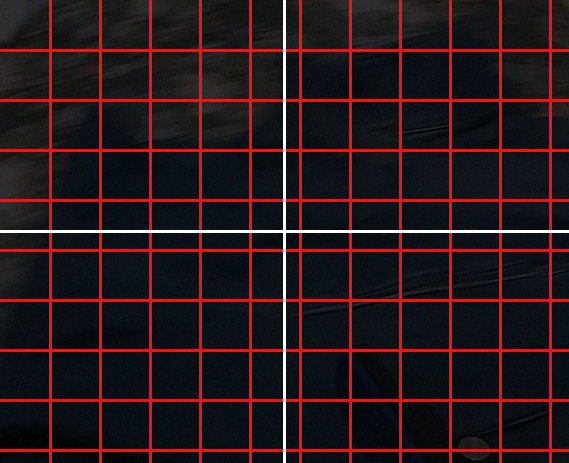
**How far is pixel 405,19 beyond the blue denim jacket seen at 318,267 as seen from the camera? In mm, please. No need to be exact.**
That's about 115 millimetres.

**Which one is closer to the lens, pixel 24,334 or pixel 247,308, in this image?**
Pixel 24,334, I think.

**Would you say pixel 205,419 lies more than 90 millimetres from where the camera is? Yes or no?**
Yes

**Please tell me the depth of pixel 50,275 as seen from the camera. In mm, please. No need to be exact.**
Depth: 222 millimetres.

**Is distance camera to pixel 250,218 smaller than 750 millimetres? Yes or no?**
Yes

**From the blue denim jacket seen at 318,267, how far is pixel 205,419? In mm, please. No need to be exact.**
Somewhere around 118 millimetres.

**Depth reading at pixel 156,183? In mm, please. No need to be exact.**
Depth: 293 millimetres.

